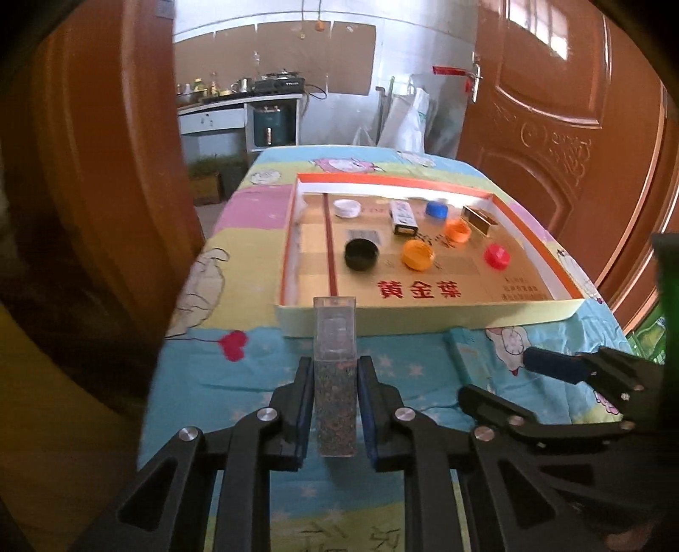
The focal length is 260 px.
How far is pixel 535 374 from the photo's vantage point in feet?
0.519

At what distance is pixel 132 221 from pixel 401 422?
19.7 centimetres

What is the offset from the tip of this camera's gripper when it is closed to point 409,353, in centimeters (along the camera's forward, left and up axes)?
(4.1, -5.0, -0.5)

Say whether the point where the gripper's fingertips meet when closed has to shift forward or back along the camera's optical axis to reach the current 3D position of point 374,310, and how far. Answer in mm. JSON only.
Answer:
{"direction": "forward", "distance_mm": 27}

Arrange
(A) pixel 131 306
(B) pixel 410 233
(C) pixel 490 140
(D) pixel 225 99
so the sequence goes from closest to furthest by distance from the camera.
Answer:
(A) pixel 131 306 < (B) pixel 410 233 < (C) pixel 490 140 < (D) pixel 225 99

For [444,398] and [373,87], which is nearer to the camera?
[444,398]

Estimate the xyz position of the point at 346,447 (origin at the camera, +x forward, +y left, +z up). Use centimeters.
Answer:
(10.7, -0.4, -7.0)

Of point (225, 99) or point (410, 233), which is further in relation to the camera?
point (225, 99)

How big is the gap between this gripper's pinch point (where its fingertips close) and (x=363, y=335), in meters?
0.051

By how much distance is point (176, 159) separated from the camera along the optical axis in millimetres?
174

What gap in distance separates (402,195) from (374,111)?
1.872 m

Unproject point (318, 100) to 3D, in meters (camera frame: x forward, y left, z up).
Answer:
(1.535, 0.138, 1.462)

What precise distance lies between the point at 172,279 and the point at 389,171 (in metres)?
0.391

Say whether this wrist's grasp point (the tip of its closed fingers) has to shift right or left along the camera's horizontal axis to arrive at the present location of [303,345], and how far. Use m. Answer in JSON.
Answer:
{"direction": "left", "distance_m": 0.022}

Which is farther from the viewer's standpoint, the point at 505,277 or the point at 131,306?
the point at 505,277

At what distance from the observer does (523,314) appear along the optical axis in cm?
17.8

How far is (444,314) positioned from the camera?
0.550 feet

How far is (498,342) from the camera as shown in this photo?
0.586ft

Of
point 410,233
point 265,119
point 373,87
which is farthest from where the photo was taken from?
point 373,87

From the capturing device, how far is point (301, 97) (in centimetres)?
117.8

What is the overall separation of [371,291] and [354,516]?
0.162 meters

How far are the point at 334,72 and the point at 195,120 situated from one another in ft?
3.504

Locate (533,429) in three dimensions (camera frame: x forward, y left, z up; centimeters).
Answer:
(7.2, -7.9, -5.3)

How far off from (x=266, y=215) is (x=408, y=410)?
26.5 centimetres

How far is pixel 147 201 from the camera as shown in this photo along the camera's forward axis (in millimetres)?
147

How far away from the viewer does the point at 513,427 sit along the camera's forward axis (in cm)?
7.6

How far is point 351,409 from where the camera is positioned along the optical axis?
11.2 cm
